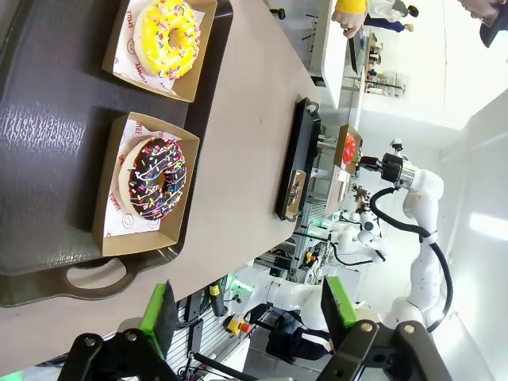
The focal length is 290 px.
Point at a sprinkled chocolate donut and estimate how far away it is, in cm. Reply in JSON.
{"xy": [153, 178], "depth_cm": 28.7}
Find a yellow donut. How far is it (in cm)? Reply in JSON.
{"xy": [168, 28], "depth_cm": 25.7}
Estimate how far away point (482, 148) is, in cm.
299.9
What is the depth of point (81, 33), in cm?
20.0
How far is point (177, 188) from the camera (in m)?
0.33
